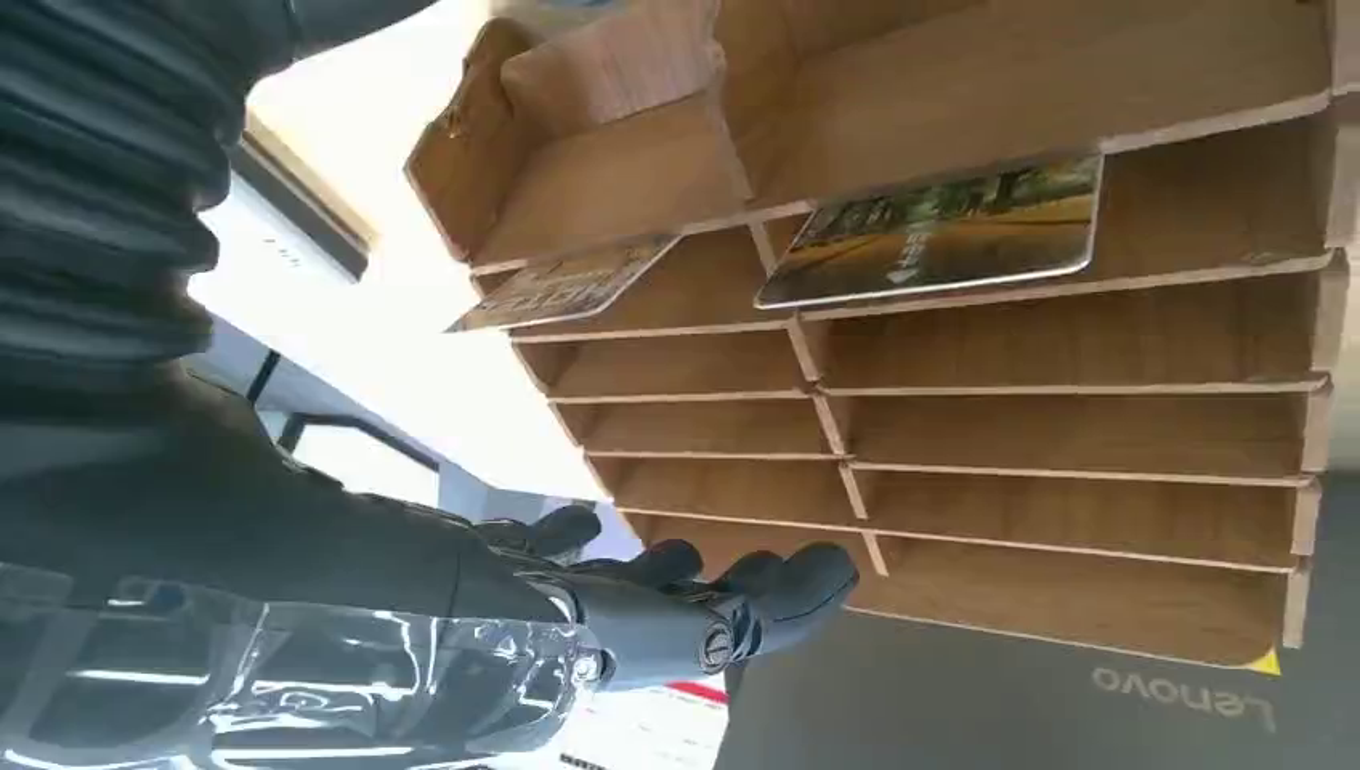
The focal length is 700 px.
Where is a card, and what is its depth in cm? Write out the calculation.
Location: (935, 230)
Opposite edges: (784, 252), (1097, 209)
Apparent size = sqrt((1097 - 784)**2 + (252 - 209)**2) = 316 px
True size ~ 5.2 cm
Depth = focal length * true size / apparent size = 700 * 5.2 / 316 = 11.5 cm
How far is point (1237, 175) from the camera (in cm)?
12.7
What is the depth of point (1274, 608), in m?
0.165
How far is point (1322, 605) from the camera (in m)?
0.278
